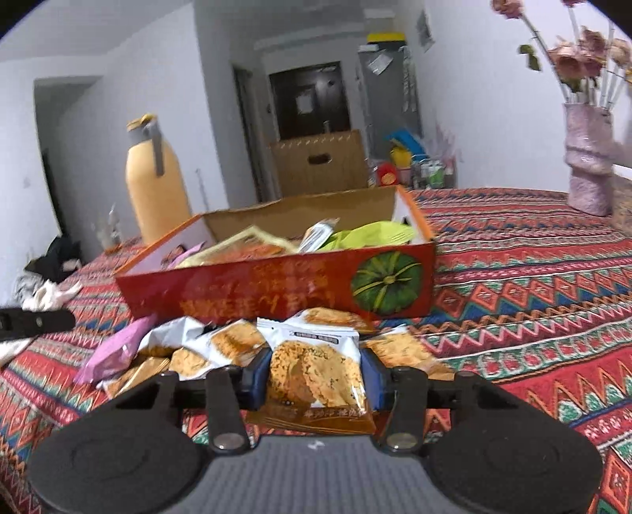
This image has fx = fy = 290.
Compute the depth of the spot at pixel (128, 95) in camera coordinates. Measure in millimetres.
2164 millimetres.
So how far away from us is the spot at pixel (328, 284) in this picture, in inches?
9.3 inches.
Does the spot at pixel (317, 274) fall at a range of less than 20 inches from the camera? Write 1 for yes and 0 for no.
1
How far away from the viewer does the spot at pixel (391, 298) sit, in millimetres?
236 millimetres.
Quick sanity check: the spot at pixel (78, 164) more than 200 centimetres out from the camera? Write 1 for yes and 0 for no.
1
